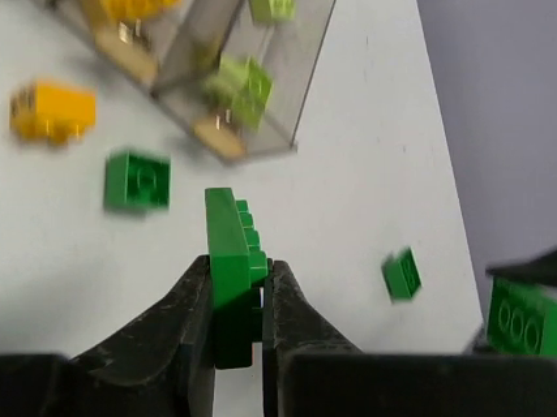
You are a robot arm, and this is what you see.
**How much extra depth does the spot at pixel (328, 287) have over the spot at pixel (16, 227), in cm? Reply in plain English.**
The depth of the spot at pixel (328, 287) exceeds that of the spot at pixel (16, 227) by 20.5 cm.

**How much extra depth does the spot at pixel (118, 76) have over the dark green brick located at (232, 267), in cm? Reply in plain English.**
The depth of the spot at pixel (118, 76) exceeds that of the dark green brick located at (232, 267) by 19.1 cm.

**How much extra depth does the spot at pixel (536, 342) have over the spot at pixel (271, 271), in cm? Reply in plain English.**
The depth of the spot at pixel (536, 342) exceeds that of the spot at pixel (271, 271) by 7.6 cm.

